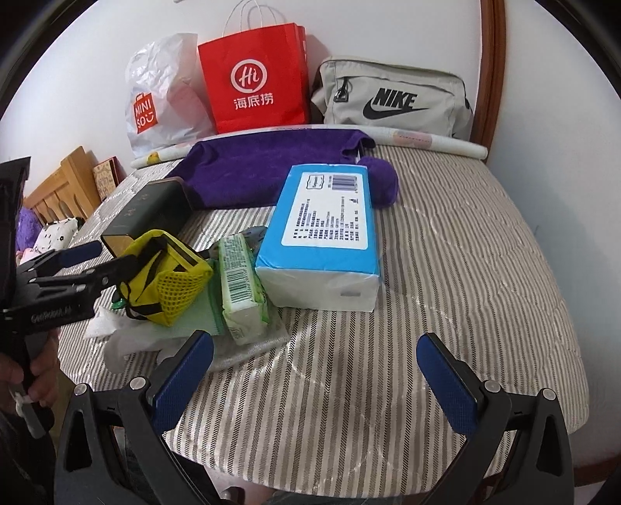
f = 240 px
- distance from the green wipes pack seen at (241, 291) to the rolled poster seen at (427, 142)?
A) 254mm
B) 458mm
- B)
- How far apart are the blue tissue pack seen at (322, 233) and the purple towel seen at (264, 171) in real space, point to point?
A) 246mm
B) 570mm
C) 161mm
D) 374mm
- A)
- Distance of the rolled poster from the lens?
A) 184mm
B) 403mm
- B)
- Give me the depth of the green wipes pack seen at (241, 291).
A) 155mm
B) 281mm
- A)
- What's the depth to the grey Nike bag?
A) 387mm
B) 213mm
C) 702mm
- A)
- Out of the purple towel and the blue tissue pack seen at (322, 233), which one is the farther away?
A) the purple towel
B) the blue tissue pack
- A)
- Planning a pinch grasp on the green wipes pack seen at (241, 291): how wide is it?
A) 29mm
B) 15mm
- A)
